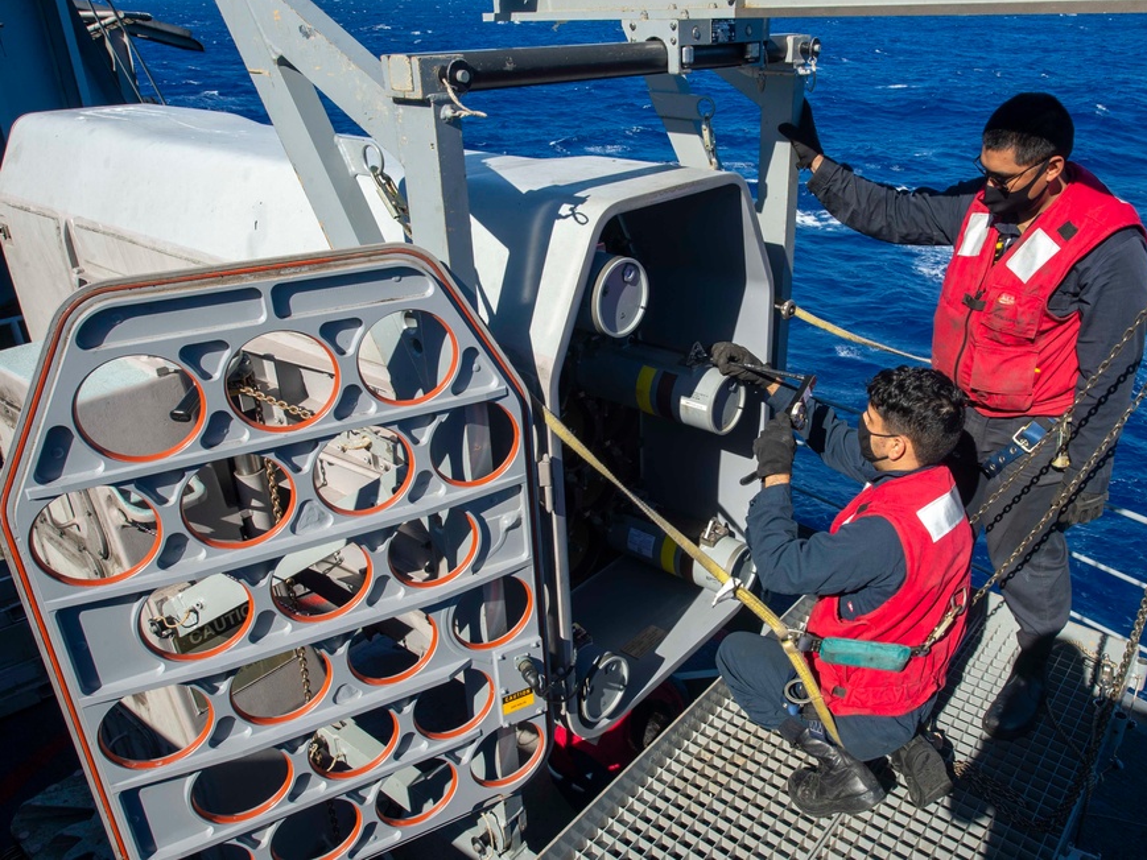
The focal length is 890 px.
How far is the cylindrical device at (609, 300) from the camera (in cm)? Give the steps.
Opposite edges: (628, 256), (605, 336)
Actual size ≈ 30.5 cm
Apparent size = sqrt((628 - 605)^2 + (336 - 256)^2) = 83 px
Distance from the camera = focal length * actual size / apparent size = 890 * 30.5 / 83 = 327.0 cm
